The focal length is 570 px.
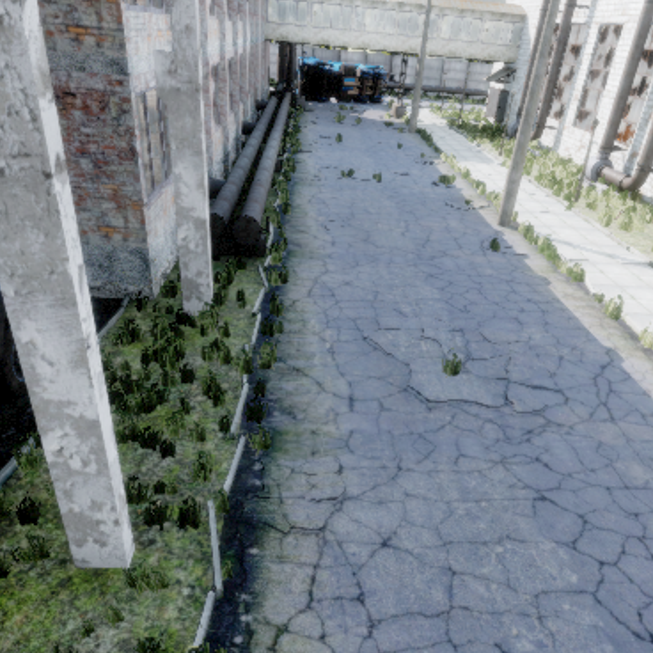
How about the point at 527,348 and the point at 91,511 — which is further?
the point at 527,348

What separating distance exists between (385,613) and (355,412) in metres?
4.06

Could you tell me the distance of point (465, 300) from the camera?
14596 mm

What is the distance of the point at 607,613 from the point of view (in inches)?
240

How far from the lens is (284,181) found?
23951 millimetres

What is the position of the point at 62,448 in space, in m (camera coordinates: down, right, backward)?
(1.24, -2.62, -5.61)

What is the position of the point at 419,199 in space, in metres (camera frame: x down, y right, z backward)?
(-4.95, 3.84, -24.14)

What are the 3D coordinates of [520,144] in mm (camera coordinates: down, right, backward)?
(-5938, 6598, -20192)

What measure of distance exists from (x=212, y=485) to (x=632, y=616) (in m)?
5.56

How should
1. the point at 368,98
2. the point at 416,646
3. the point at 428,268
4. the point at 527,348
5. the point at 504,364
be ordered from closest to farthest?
the point at 416,646 → the point at 504,364 → the point at 527,348 → the point at 428,268 → the point at 368,98

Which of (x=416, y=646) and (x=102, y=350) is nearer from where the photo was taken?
(x=416, y=646)

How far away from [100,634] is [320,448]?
4.07 m

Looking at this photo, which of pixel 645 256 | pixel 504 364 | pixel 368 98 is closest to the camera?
pixel 504 364

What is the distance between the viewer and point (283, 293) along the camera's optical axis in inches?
559

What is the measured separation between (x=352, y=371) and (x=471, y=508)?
3.99m

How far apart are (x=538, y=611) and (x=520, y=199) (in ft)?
72.5

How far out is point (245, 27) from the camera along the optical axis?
31290 millimetres

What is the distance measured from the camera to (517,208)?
24.0 metres

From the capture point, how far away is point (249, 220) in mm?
15034

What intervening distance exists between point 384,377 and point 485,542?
430 centimetres

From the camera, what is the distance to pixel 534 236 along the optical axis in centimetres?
2016

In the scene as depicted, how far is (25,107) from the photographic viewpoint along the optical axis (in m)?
4.35

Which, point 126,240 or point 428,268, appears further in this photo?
point 428,268
